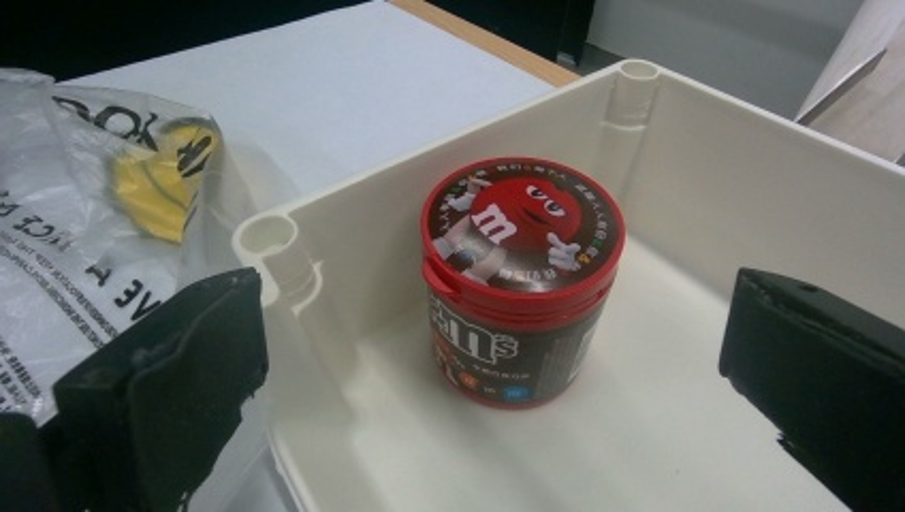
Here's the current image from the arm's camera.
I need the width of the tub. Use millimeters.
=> Around 56 mm, I'd say.
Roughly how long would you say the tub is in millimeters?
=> Best guess, 93 mm.
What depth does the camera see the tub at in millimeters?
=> Estimated at 130 mm.
